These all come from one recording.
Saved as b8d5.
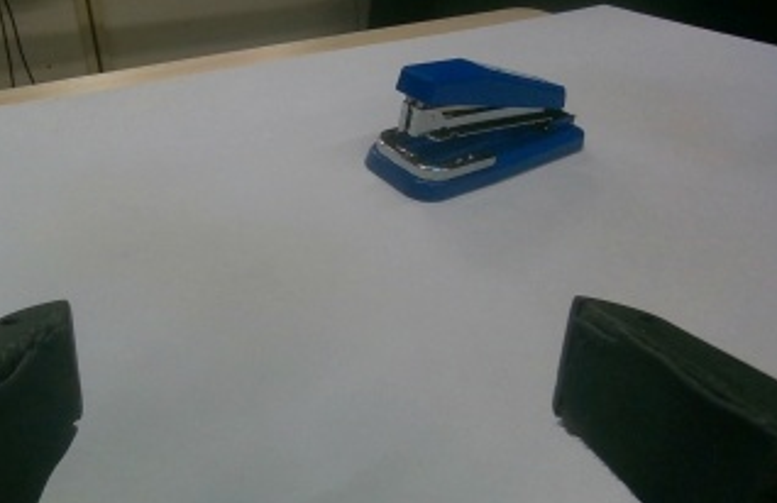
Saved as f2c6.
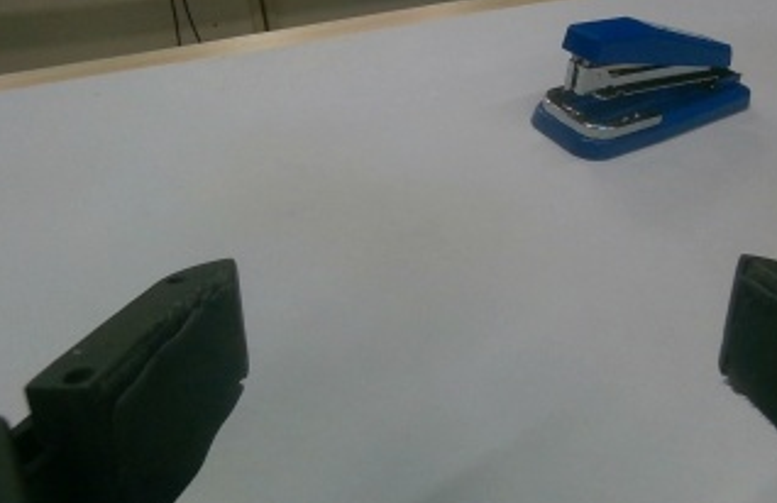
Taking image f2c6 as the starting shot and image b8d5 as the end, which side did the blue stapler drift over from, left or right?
Right.

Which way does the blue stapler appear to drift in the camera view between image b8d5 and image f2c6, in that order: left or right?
Right.

